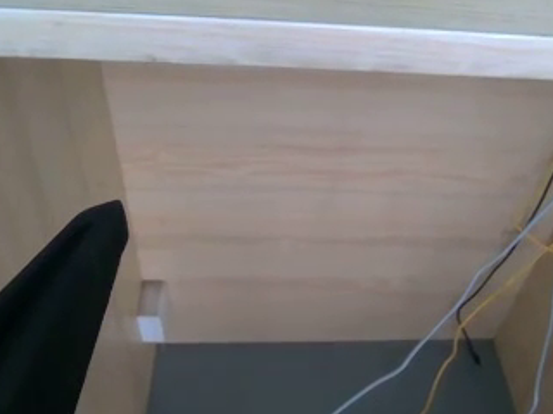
Camera-to-spot at (x=223, y=95) range? Round it.
Answer:
Estimated at 75 centimetres.
Ranking the spot at (x=258, y=307) and the spot at (x=536, y=140) by distance from the camera, which comes out farther?
Answer:
The spot at (x=258, y=307) is the farther one.
Given the spot at (x=379, y=33) and the spot at (x=254, y=166), return the one farther from the camera.
Answer:
That would be the spot at (x=254, y=166).
Is the spot at (x=177, y=94) nearer to the camera than the spot at (x=391, y=333), or the other way round?
Answer:
The spot at (x=177, y=94).
Estimate, in the real 3D scene, the distance from the spot at (x=379, y=33) to the spot at (x=177, y=94). Round it.
Answer:
I'd say 55 centimetres.
